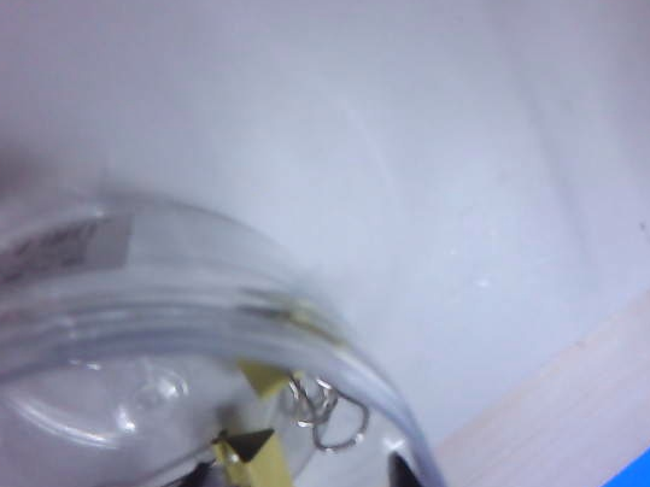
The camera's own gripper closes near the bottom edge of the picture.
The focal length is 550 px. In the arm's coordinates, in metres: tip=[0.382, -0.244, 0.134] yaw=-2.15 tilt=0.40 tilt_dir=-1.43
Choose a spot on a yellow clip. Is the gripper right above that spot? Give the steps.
Yellow clip: pixel (252, 458)
Going straight down, the gripper lands at: (270, 378)
Error right in the image ~ -0.005 m
Error up in the image ~ -0.016 m
Image right, in the arm's axes = (cos(yaw), sin(yaw)) = (cos(-2.15), sin(-2.15)) = (-0.547, -0.837)
Image up, in the arm's axes = (-sin(yaw), cos(yaw)) = (0.837, -0.547)
Move = error right * image right + error up * image up = -0.005 * (-0.547, -0.837) + (-0.016) * (0.837, -0.547) = (-0.011, 0.013) m
Goal = tip + move = (0.382, -0.244) + (-0.011, 0.013) = (0.371, -0.231) m
Length of the move = sqrt((-0.011)**2 + 0.013**2) = 0.017 m
Lined up (within 0.02 m)? 0.017 < 0.02, so yes
